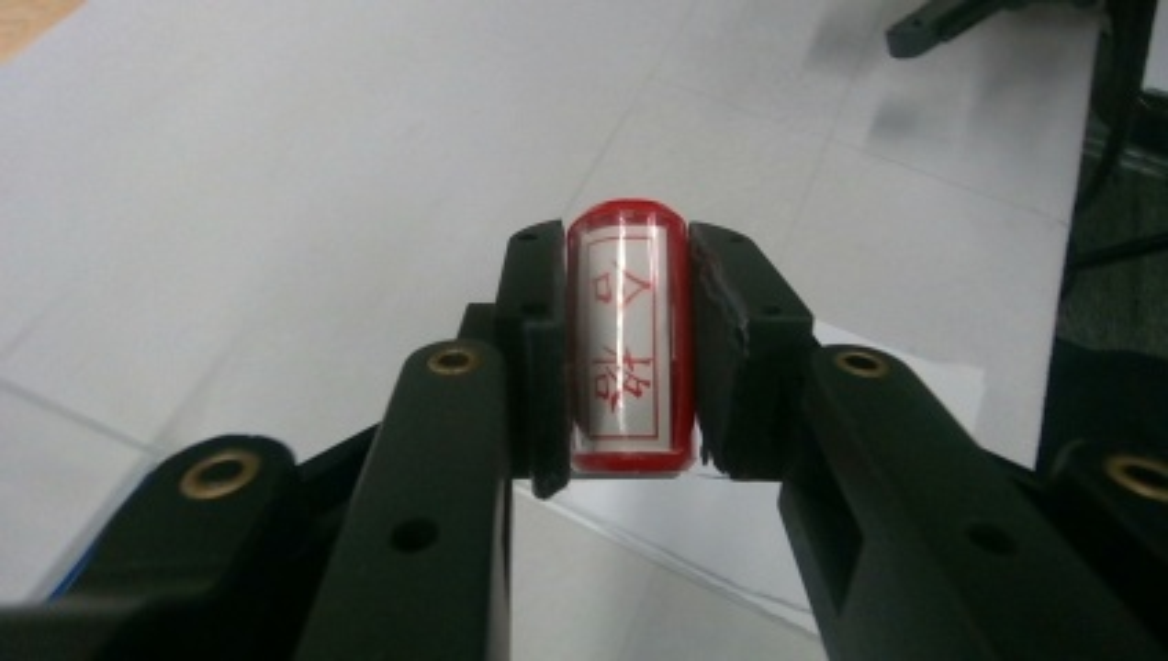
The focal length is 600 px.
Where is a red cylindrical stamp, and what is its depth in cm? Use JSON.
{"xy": [626, 238], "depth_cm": 10.5}
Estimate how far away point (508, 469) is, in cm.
6.9
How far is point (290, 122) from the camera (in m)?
0.28
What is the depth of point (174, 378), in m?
0.23
